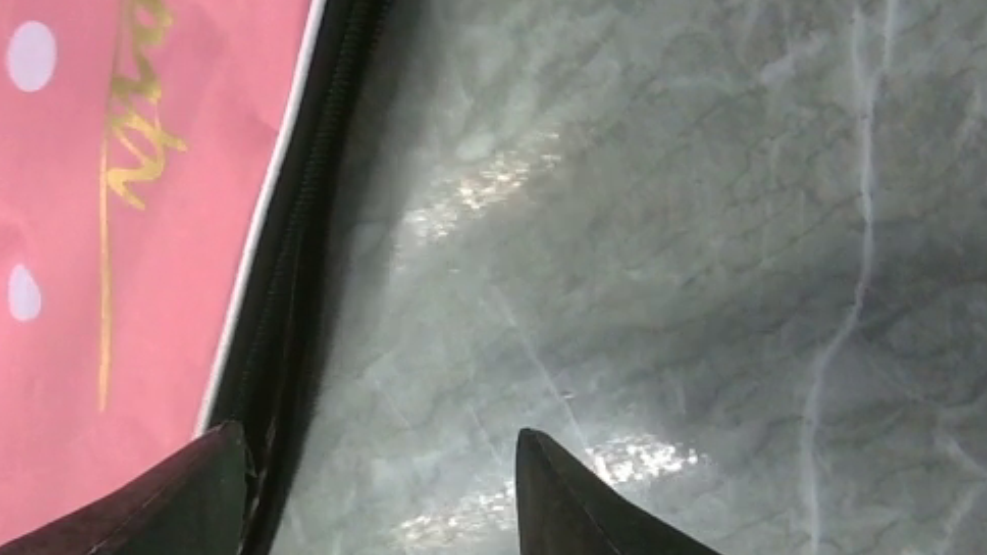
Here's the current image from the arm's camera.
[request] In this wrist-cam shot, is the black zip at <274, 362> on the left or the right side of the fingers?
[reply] left
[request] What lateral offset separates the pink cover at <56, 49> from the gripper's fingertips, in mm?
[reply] 82 mm left
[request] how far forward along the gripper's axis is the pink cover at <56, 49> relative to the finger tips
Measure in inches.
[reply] 4.0 in
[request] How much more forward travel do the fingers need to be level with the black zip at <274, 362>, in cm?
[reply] 5.6 cm
